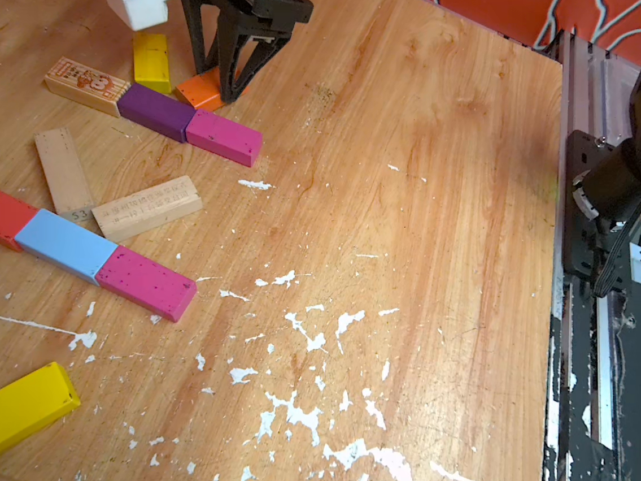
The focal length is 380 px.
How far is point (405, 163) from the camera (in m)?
0.390
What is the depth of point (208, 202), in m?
0.322
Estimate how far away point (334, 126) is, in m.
0.388
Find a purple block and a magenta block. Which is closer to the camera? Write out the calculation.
Purple block: at (144, 106), depth ≈ 33.0 cm
Magenta block: at (156, 287), depth ≈ 26.8 cm
Depths: 26.8 < 33.0
Closer: magenta block
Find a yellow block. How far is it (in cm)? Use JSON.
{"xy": [5, 417], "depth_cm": 22.1}
